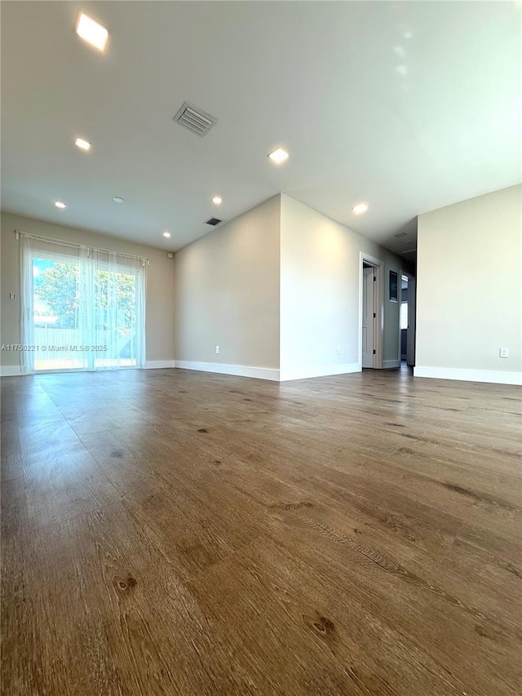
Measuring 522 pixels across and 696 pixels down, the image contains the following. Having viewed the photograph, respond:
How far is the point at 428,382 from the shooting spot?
11.8ft

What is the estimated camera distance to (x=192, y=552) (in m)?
0.62

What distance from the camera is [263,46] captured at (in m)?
1.76

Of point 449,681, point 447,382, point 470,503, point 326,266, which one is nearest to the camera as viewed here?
point 449,681

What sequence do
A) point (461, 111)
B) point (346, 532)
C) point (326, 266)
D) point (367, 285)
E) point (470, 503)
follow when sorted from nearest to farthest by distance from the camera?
point (346, 532) → point (470, 503) → point (461, 111) → point (326, 266) → point (367, 285)

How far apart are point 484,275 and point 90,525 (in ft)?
15.4

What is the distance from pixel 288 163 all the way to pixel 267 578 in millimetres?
3418

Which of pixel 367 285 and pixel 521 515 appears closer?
pixel 521 515

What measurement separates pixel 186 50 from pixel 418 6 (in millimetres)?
1401

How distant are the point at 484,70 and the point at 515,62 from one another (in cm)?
18

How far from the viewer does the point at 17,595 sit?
50cm

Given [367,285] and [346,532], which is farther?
[367,285]

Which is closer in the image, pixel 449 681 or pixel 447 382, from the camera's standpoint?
pixel 449 681

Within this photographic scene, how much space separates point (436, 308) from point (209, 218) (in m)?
3.73

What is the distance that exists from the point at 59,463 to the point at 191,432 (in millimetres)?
576

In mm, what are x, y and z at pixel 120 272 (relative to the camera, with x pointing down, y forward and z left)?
(-1467, 5305, 2722)

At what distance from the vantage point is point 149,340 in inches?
225

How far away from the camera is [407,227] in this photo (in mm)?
4645

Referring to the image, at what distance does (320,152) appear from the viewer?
9.06 feet

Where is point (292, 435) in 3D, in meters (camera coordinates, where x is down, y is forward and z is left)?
(0.46, 1.43, -0.16)

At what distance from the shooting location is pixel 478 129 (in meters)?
2.45

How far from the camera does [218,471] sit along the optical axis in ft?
3.34

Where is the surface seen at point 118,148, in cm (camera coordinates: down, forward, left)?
(-199, 273, 142)
